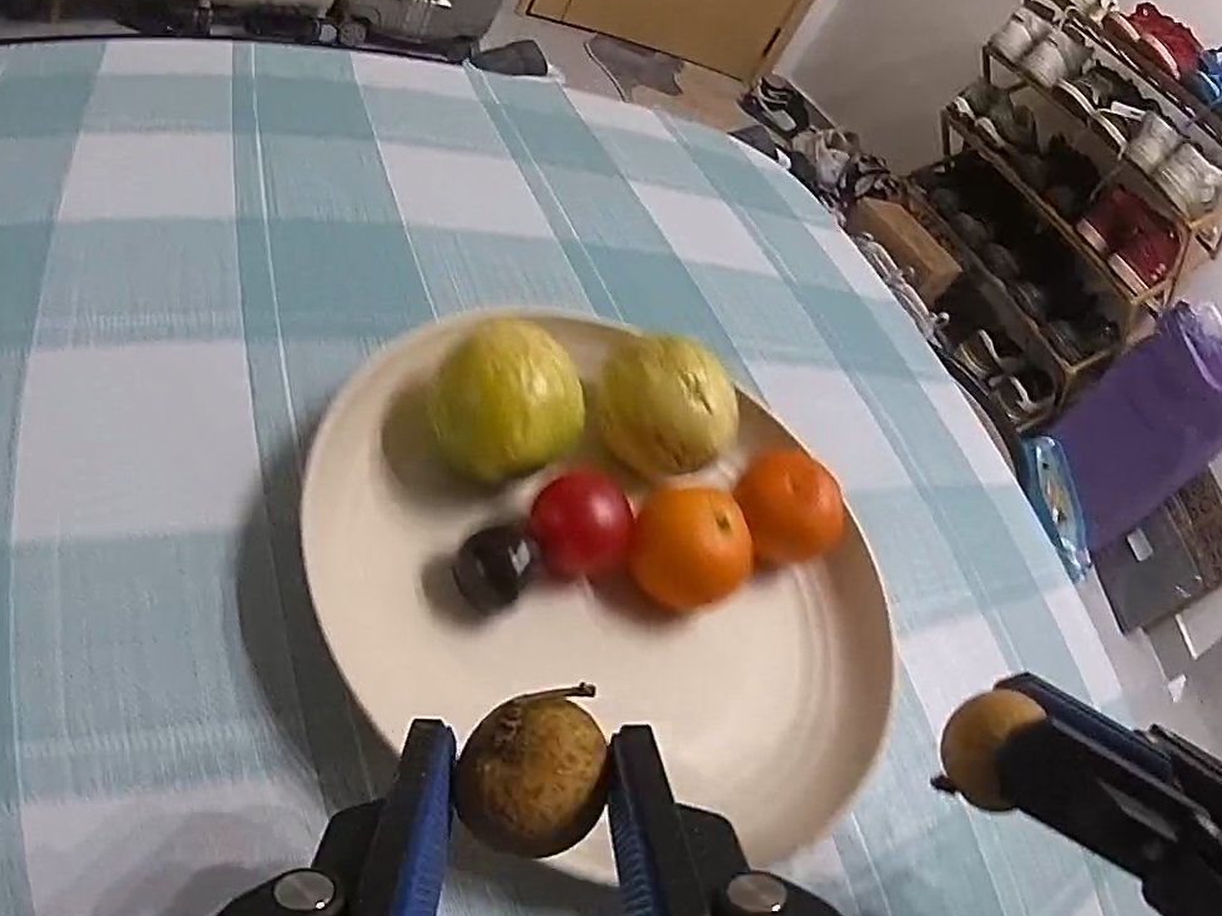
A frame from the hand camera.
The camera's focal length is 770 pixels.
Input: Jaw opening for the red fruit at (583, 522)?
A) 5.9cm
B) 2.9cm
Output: B)
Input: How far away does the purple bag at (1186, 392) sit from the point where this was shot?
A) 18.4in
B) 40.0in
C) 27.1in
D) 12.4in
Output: B)
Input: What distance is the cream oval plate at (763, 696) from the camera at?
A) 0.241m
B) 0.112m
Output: A)
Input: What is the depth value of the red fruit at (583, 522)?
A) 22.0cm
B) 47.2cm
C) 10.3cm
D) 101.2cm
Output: A)
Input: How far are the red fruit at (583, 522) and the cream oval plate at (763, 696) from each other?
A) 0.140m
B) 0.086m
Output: B)
